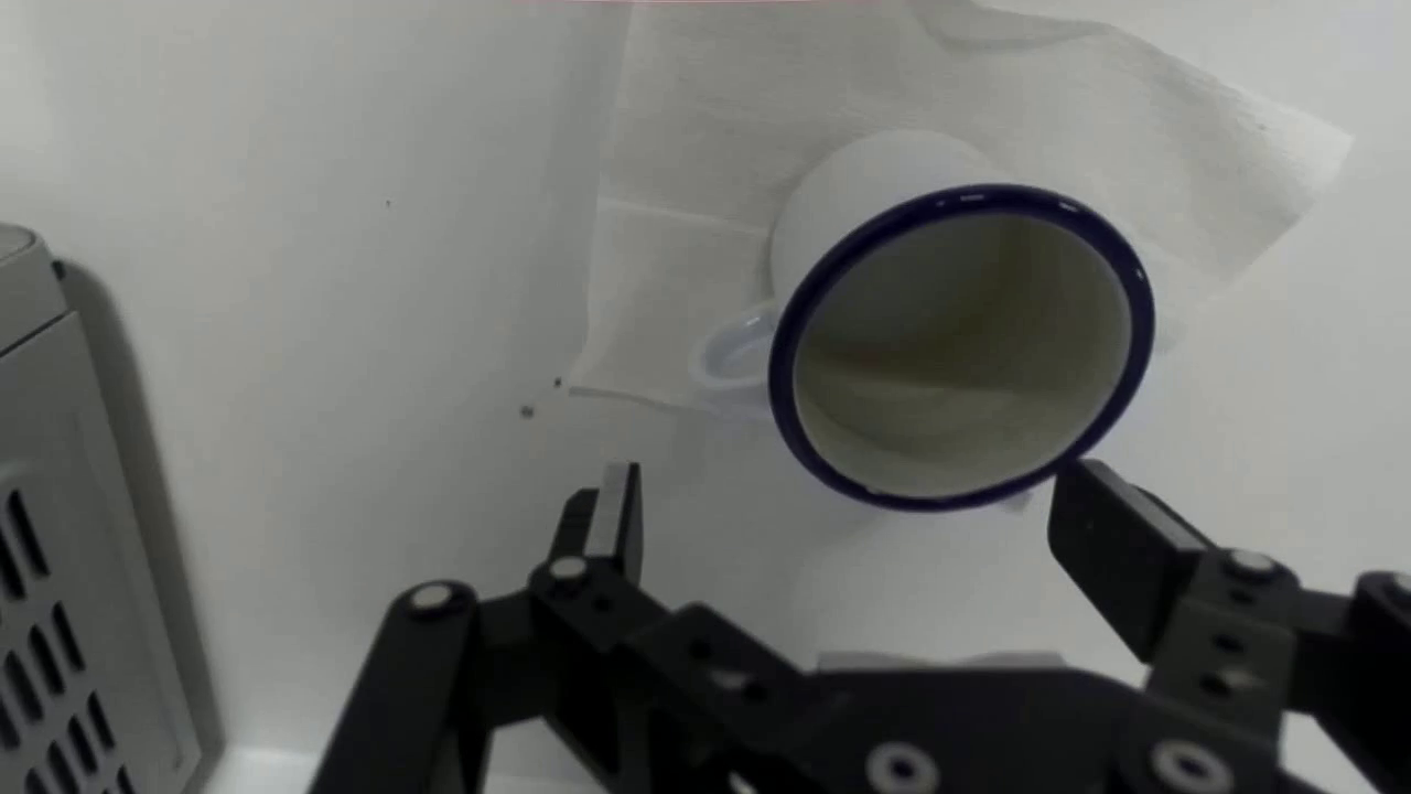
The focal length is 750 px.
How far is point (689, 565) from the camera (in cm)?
33.6
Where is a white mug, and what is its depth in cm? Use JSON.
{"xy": [948, 332], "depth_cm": 26.0}
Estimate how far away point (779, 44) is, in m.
0.217
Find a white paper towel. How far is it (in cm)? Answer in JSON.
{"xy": [766, 81], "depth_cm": 22.3}
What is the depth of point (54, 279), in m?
0.233
